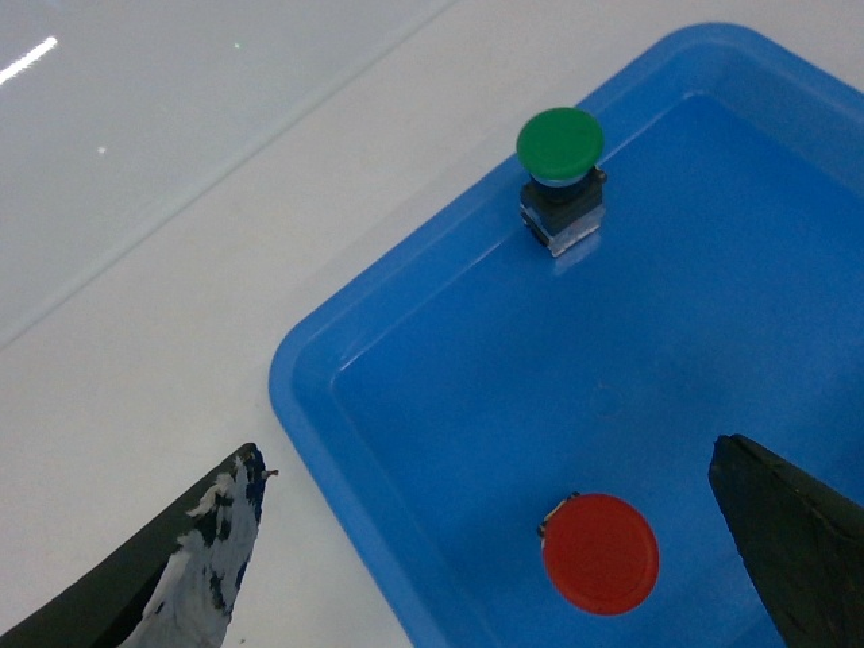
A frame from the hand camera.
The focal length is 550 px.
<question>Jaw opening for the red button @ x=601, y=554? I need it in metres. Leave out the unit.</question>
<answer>0.037</answer>
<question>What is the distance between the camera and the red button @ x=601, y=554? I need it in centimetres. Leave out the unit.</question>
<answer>18.1</answer>
